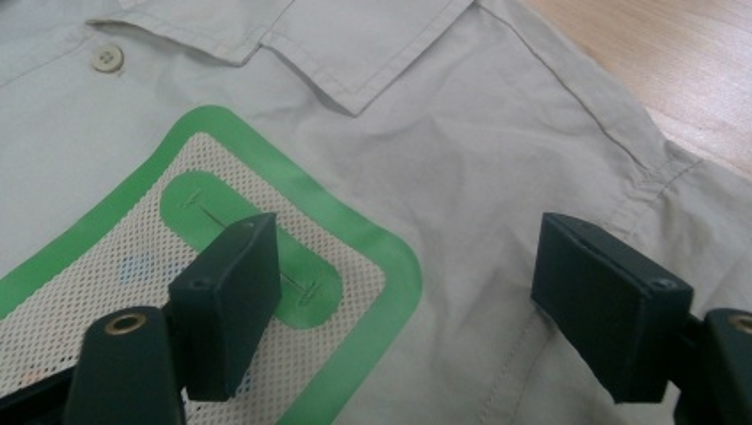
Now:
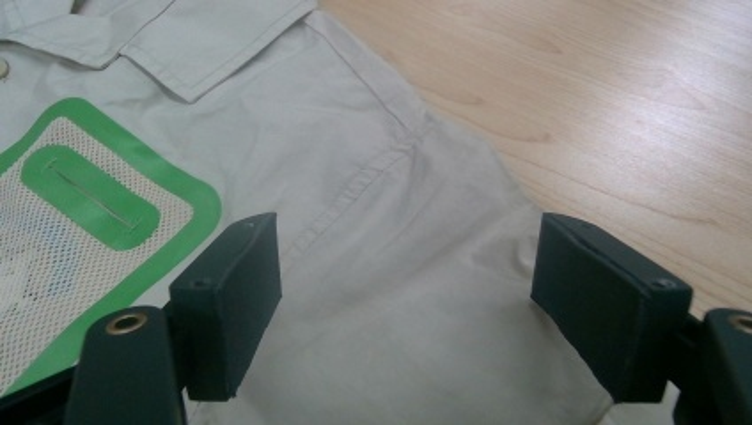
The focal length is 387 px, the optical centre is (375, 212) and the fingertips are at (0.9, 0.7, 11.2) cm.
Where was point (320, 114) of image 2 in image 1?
[523, 139]
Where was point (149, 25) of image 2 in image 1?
[294, 5]
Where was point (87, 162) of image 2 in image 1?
[239, 196]
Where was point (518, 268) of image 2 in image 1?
out of view
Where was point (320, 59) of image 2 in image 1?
[512, 60]
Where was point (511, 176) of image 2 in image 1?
out of view
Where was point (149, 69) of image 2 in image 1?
[302, 68]
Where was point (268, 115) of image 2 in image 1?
[459, 139]
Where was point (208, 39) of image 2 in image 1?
[368, 26]
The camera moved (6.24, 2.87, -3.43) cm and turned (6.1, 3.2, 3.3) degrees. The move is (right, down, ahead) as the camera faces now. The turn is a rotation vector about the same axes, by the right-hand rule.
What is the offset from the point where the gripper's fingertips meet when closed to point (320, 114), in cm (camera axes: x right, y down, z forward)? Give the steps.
In image 1: (523, 139)
Lens distortion: small
Corrected for the turn = (523, 139) rotated by (-6.1, -3.2, -3.3) degrees = (494, 174)
Parallax in x = 494 - 320 = 174 px
Pixels from centre = 494 - 375 = 119 px
Depth = (focal length · move right - pixels from centre · move ahead) / parallax = (387 · 6.24 - 119 · (-3.43)) / 174 = (2414.88 - (-408.17)) / 174 = 2823.05 / 174 = 16.2 cm
Right of the camera = (x - centre x) · depth / focal length = (320 - 375) · 16.2 / 387 = -2.3 cm
Down from the camera = (y - centre y) · depth / focal length = (114 - 212) · 16.2 / 387 = -4.1 cm
From the fingertips = (right, down, depth) - fingertips = (-2.3, -4.1, 16.2) - (0.9, 0.7, 11.2) = (-3.2, -4.8, 5.0) cm
Between the fingers? no
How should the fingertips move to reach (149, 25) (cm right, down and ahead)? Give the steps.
In image 1: (294, 5)
Lens distortion: small
Corrected for the turn = (294, 5) rotated by (-6.1, -3.2, -3.3) degrees = (265, 58)
Parallax in x = 265 - 149 = 116 px
Pixels from centre = 265 - 375 = -110 px
Depth = (focal length · move right - pixels from centre · move ahead) / parallax = (387 · 6.24 - (-110) · (-3.43)) / 116 = (2414.88 - 377.3) / 116 = 2037.58 / 116 = 17.6 cm
Right of the camera ≈ -10.4 cm
Down from the camera ≈ -8.6 cm
From the fingertips = (right, down, depth) - fingertips = (-10.4, -8.6, 17.6) - (0.9, 0.7, 11.2) = (-11.3, -9.3, 6.4) cm
Between the fingers? no
